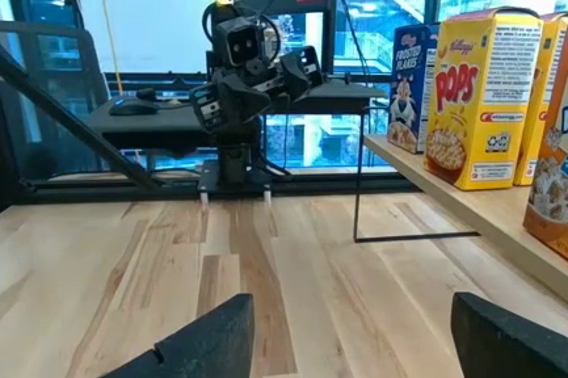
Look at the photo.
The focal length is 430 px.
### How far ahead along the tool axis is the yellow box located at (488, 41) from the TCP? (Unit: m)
0.215

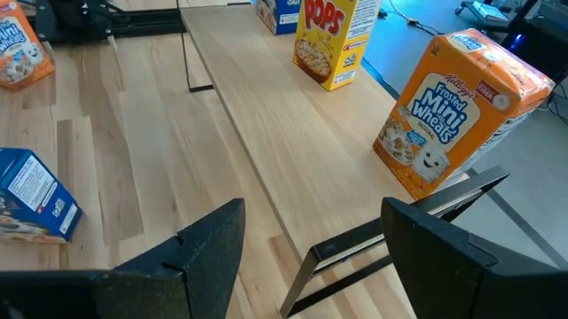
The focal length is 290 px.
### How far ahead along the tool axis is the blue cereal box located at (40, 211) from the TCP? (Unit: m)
0.145

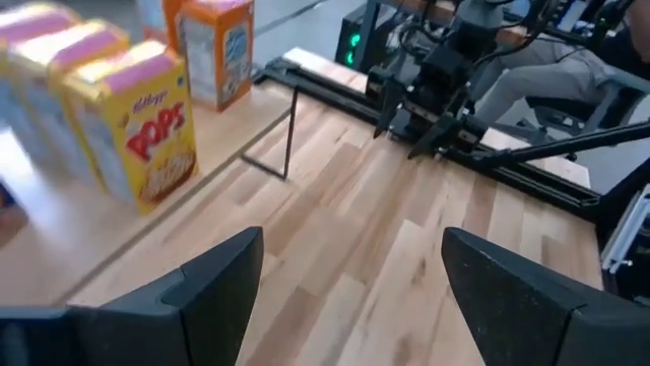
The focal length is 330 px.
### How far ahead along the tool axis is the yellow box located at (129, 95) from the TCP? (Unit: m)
0.136

